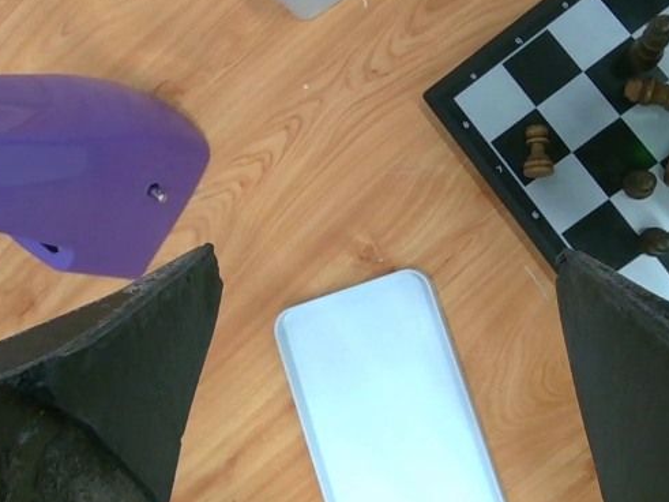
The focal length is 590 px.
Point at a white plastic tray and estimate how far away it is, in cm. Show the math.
Position in the image: (393, 435)
Endpoints: (306, 440), (465, 387)
Apparent size = sqrt((465 - 306)^2 + (440 - 387)^2) = 168 px
Real size: about 10.2 cm
Distance from the camera = focal length * real size / apparent size = 590 * 10.2 / 168 = 35.8 cm
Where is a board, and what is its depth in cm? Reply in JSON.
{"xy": [545, 78], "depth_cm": 32.6}
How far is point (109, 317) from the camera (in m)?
0.10
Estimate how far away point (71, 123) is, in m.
0.29
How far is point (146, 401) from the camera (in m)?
0.10
